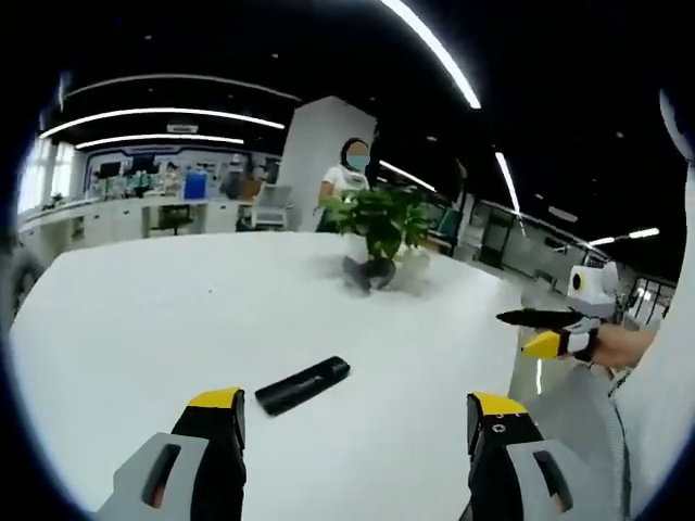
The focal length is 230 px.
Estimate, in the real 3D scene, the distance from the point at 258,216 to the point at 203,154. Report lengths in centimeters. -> 288
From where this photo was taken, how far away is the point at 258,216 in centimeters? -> 233
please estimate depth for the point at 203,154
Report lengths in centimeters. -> 333
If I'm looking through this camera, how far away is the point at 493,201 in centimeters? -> 419
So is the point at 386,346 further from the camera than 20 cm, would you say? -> yes
